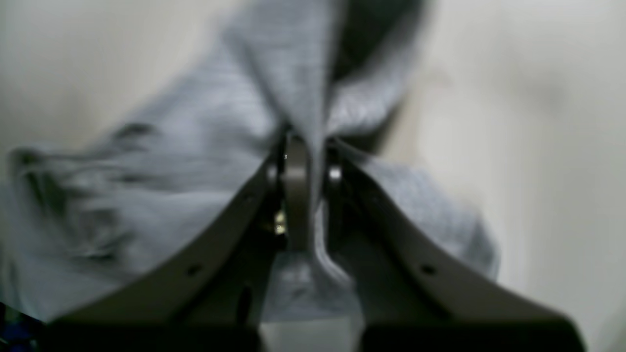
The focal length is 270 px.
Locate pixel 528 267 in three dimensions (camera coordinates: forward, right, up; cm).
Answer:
(14.5, 11.7, -5.0)

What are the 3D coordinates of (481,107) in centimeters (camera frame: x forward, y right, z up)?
(13.6, 8.5, 3.5)

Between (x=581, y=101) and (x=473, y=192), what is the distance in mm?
61

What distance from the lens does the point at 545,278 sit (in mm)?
144

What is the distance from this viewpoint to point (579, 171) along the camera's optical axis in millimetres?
128

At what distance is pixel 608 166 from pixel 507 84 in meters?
0.060

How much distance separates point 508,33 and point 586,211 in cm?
9.6

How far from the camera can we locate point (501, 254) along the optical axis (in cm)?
14.6

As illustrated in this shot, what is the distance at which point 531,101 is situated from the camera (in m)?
0.128

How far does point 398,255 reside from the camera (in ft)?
0.200

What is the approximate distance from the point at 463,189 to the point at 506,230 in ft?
0.105

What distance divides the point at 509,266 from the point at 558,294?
2.9 centimetres

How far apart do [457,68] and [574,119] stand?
0.058m

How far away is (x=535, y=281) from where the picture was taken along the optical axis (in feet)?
0.478

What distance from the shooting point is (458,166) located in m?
0.147

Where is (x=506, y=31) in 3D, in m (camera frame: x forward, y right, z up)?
(0.123, 0.089, 0.067)

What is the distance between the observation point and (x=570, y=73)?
119 millimetres

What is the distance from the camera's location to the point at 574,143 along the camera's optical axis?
126 millimetres
